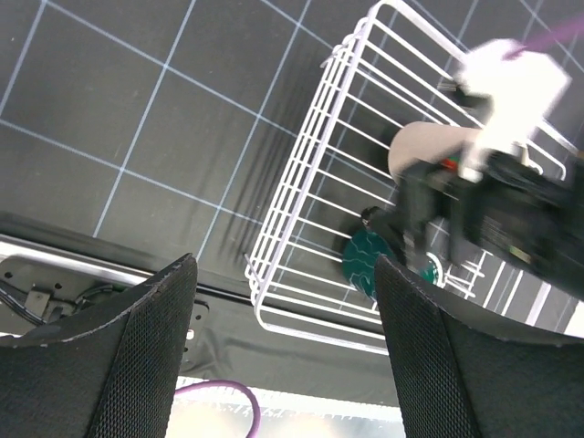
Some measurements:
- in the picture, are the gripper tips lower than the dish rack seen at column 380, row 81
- Yes.
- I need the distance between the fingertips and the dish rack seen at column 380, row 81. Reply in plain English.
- It's 361 mm.
